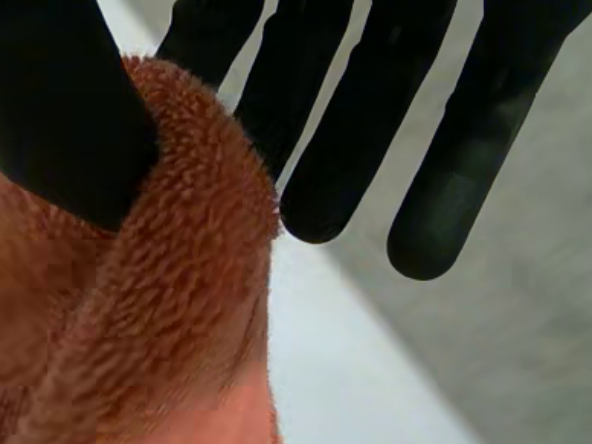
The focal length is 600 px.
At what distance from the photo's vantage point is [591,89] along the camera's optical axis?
2.020ft

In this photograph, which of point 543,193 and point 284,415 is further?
point 543,193

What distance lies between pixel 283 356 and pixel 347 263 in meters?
0.248

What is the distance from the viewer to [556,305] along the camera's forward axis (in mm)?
646

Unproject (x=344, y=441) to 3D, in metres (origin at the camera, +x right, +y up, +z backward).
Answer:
(0.039, -0.178, -0.482)

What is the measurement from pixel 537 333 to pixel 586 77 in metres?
0.262

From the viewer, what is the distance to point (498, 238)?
0.662 metres

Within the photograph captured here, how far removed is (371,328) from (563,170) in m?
0.256

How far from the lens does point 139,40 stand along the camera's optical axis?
30.13 inches

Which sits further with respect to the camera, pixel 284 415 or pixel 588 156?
pixel 588 156

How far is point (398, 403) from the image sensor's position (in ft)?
1.985

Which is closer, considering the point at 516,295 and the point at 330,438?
the point at 330,438

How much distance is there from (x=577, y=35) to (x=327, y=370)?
402mm

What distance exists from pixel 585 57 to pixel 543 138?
8.2cm

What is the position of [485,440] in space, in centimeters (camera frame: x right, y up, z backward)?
(21.4, -24.7, -68.7)

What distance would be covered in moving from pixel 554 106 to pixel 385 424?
1.167 feet

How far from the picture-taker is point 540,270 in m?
0.648

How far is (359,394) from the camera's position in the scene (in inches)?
21.88

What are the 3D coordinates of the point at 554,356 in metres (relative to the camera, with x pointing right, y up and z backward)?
(0.271, -0.142, -0.651)

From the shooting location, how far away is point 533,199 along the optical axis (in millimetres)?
644

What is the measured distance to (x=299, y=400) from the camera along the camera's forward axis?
476 millimetres
